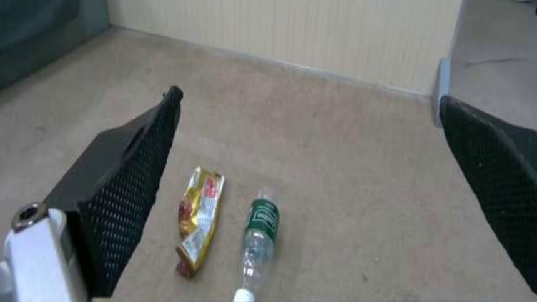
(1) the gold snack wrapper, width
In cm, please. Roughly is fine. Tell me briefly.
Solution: Around 7 cm, I'd say.
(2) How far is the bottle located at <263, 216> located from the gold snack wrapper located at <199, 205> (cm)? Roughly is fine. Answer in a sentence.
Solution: I'd say 15 cm.
